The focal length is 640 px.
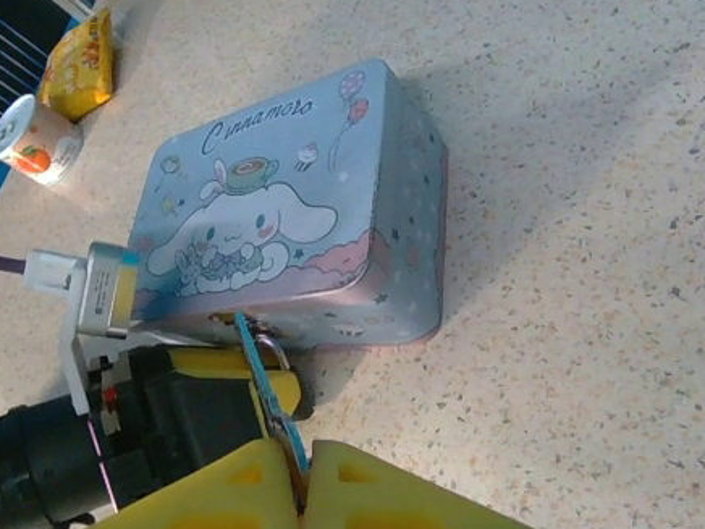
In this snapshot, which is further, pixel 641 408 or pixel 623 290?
pixel 623 290

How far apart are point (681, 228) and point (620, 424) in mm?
87

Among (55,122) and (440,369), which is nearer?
(440,369)

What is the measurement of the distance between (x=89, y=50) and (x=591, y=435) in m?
0.622

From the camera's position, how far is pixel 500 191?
0.337 m

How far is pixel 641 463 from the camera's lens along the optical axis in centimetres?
25.0

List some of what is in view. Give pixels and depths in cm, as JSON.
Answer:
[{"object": "speckled beige counter", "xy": [615, 91], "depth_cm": 32.6}, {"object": "cartoon rabbit", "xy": [275, 196], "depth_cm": 30.4}]

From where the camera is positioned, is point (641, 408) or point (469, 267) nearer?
point (641, 408)

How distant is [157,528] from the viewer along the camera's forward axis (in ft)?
0.222

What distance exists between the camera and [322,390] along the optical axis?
342mm

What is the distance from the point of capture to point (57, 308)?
20.81 inches

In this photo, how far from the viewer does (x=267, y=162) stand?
1.045ft

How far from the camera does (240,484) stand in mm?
78

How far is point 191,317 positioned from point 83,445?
0.248 feet

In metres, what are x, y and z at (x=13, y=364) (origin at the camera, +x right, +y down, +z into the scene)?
(-0.294, 0.087, 0.526)

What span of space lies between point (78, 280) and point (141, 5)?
1.836ft

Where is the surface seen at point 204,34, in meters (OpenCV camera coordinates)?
(-0.144, -0.223, 0.597)

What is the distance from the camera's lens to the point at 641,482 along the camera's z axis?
9.73 inches
